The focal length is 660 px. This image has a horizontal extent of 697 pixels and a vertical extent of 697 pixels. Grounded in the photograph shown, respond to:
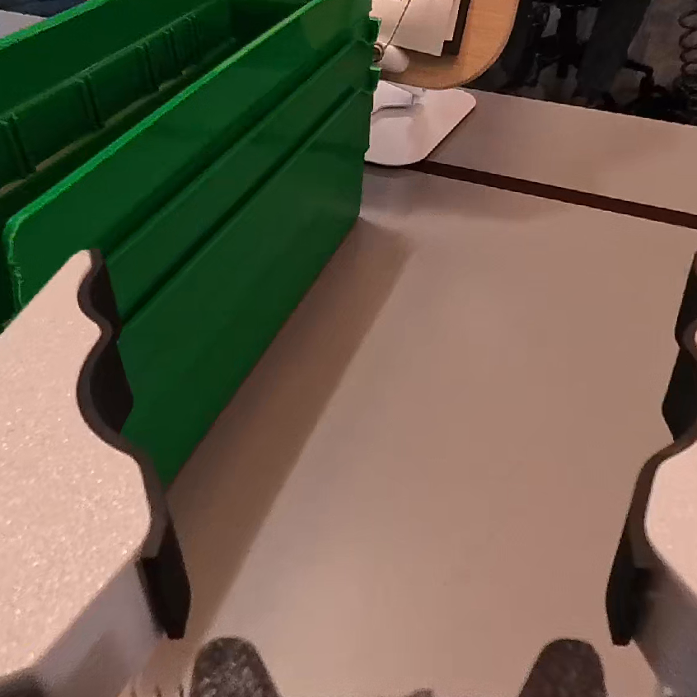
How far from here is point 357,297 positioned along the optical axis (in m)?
0.395

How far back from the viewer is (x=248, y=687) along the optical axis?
0.061m

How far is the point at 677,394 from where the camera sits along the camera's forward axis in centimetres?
9.9

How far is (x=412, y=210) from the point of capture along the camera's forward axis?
1.524ft

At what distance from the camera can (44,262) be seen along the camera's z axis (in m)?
0.190

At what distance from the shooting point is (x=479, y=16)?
39.6 centimetres

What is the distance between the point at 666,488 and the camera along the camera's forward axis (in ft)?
0.246

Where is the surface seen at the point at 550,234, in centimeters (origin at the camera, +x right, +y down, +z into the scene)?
(14.1, -8.1, 43.9)

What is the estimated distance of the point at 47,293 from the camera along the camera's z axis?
0.113 metres

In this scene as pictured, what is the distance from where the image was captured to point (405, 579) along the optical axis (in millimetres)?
268
